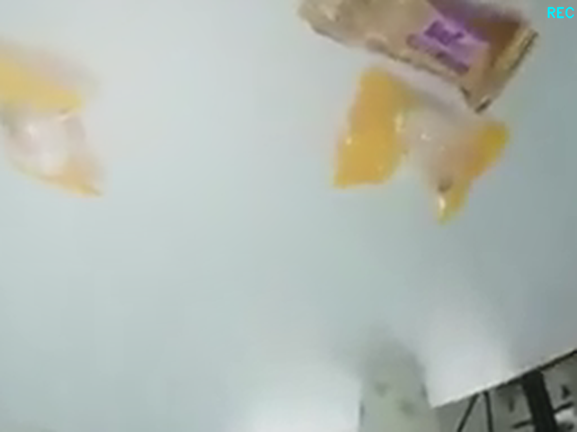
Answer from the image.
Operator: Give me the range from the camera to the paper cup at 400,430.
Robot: 13.1 inches.
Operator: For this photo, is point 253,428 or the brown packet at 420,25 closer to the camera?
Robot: The brown packet at 420,25.
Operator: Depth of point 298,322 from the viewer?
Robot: 12.6 inches.
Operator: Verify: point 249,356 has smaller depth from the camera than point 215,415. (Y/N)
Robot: Y.
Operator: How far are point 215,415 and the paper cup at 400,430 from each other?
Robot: 8.1 inches.
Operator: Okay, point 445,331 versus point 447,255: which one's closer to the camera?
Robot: Point 447,255.
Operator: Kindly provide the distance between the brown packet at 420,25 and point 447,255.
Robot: 6.2 inches.
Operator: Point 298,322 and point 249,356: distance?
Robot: 2.5 inches.
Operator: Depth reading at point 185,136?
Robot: 8.0 inches.
